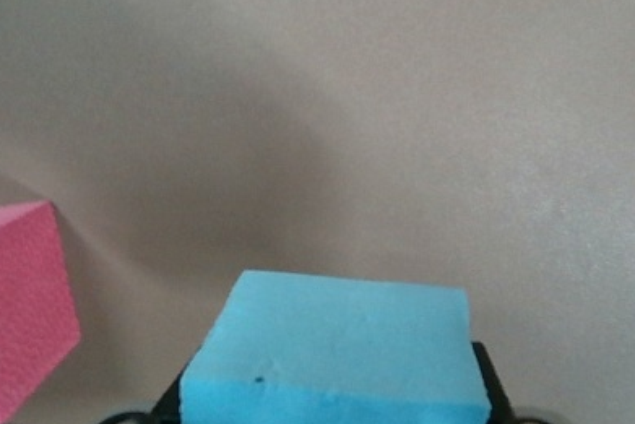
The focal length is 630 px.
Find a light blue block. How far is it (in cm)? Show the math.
Pixel: (333, 393)
Edge pixels: (182, 403), (488, 403)
Span in pixels = 488 - 182 = 306 px
True span ≈ 5.8 cm
Distance from the camera = focal length · true span / span in pixels = 630 · 5.8 / 306 = 11.9 cm
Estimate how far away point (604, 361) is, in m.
0.272
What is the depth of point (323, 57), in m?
0.241
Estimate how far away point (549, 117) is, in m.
0.251
